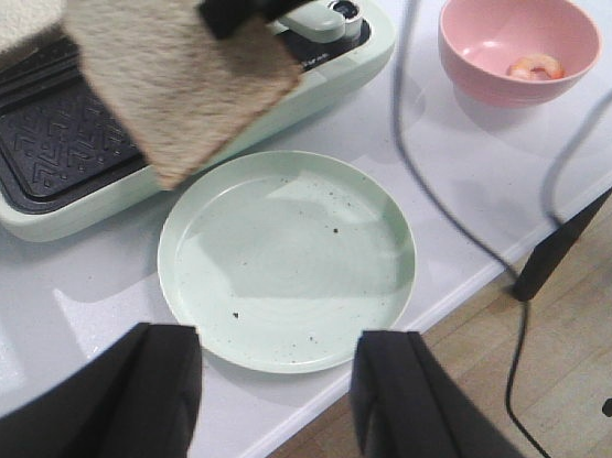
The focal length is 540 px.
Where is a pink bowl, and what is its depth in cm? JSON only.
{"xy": [484, 33], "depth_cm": 51.4}
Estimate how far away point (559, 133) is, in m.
0.475
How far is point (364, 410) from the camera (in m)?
0.102
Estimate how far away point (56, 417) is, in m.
0.077
